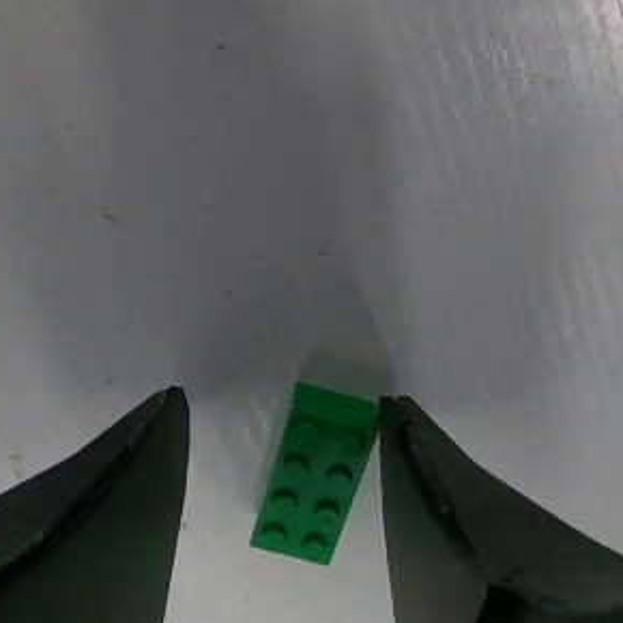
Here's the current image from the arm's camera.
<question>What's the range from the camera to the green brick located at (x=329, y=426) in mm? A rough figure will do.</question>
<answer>approx. 149 mm</answer>
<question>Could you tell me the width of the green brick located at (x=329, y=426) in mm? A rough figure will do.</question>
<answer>approx. 15 mm</answer>
